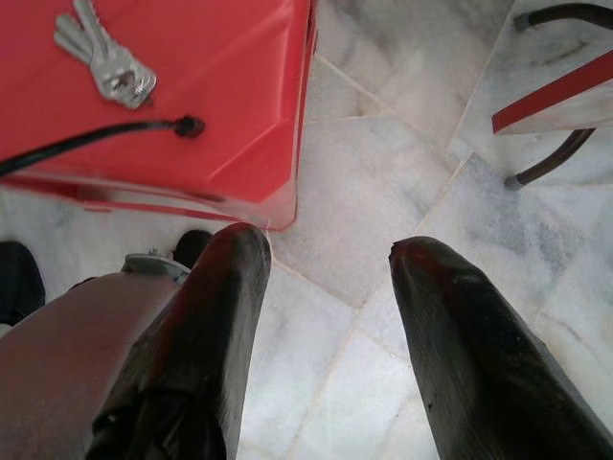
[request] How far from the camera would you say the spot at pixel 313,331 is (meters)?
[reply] 0.649
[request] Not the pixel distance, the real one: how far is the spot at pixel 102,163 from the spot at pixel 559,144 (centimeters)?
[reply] 75.4
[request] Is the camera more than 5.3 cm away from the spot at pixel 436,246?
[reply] Yes.
